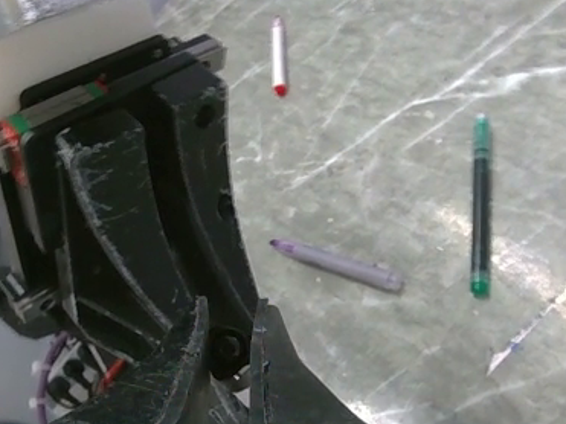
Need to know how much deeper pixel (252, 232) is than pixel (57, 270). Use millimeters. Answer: 255 mm farther.
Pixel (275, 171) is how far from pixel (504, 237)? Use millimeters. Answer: Estimated: 183 mm.
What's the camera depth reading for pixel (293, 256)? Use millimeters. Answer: Looks like 428 mm.
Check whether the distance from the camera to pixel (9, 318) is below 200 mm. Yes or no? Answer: no
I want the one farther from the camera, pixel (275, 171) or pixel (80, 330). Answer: Pixel (275, 171) is more distant.
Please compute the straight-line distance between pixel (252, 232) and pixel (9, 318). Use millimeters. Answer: Somewhere around 182 mm.
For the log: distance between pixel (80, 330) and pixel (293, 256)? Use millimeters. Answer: Looks like 243 mm.
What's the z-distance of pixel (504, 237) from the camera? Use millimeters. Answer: Pixel (504, 237) sits about 360 mm away.
